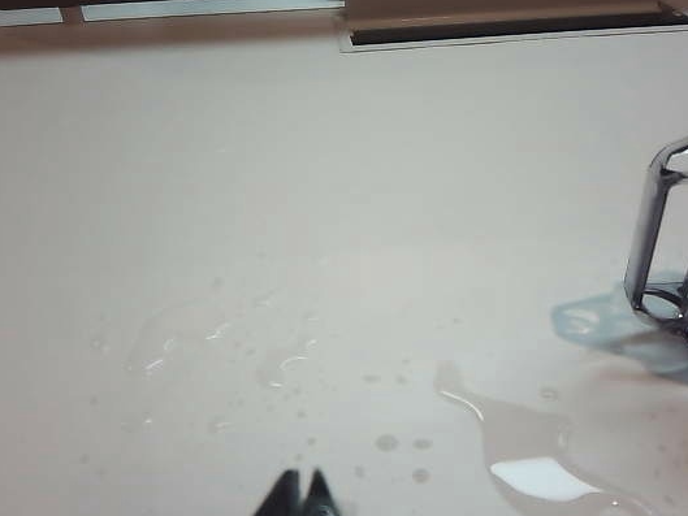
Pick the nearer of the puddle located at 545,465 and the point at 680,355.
puddle located at 545,465
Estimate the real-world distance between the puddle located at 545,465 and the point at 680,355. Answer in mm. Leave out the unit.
91
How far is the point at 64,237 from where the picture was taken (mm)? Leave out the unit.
361
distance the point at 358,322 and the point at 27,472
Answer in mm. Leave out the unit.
151
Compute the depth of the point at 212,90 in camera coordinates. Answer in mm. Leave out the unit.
529
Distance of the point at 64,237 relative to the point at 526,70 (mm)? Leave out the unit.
407
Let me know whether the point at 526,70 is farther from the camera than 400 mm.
yes
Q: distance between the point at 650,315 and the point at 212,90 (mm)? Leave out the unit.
408
